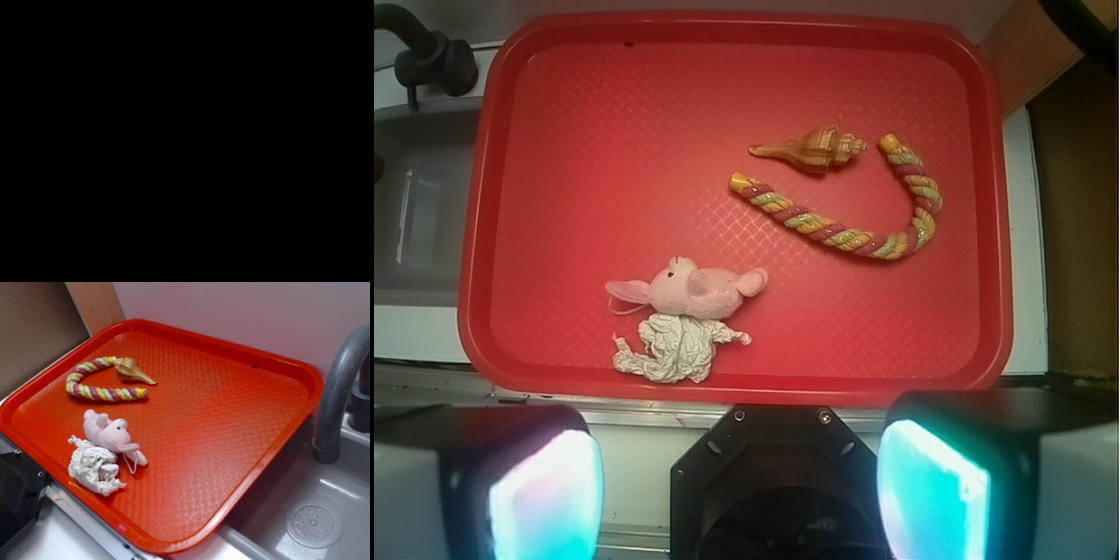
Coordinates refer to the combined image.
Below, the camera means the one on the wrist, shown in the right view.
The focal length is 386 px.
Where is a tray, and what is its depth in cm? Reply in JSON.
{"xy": [584, 140], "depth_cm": 31.9}
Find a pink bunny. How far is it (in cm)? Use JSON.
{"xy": [692, 289], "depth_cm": 26.0}
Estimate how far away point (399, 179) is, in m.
0.326
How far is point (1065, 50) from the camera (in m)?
0.228
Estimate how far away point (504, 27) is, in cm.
32.4
